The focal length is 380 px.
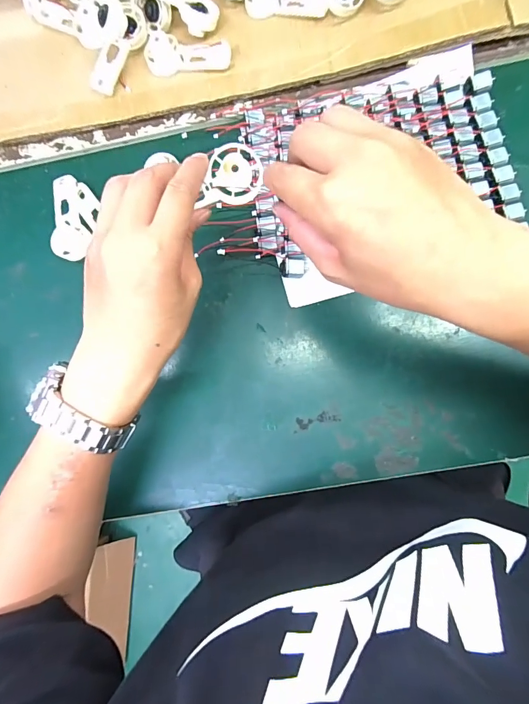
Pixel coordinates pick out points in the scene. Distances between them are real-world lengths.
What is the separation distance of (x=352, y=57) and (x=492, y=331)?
35.0cm

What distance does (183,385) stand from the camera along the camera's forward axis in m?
0.40

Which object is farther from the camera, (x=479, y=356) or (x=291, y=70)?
(x=291, y=70)

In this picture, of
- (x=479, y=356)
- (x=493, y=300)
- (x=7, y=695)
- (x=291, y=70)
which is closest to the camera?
(x=493, y=300)

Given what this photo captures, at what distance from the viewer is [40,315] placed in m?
0.41

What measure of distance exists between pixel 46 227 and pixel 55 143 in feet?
0.33

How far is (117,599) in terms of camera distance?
105.0cm

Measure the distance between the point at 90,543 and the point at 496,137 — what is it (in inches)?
21.12

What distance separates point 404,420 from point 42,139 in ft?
1.64

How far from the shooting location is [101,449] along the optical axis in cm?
26.7

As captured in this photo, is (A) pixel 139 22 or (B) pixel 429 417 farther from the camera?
(A) pixel 139 22

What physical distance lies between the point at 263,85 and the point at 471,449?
1.399 ft

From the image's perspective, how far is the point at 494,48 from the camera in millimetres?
392

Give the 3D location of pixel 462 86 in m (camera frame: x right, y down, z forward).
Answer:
(0.200, -0.267, 0.379)

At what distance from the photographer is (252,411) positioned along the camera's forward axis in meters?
0.38

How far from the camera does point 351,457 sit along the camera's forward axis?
37.0 centimetres

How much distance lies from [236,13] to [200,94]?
10.5cm

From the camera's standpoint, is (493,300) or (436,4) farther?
(436,4)

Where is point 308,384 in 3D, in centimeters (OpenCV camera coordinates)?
(4.4, 3.2, 38.0)

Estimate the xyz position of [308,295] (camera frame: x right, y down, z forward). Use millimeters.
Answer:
(45, -58, 385)

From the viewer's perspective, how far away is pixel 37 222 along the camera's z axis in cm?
41.9

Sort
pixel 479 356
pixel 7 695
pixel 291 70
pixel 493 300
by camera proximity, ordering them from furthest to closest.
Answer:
pixel 291 70
pixel 479 356
pixel 7 695
pixel 493 300

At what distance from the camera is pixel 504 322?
0.20m
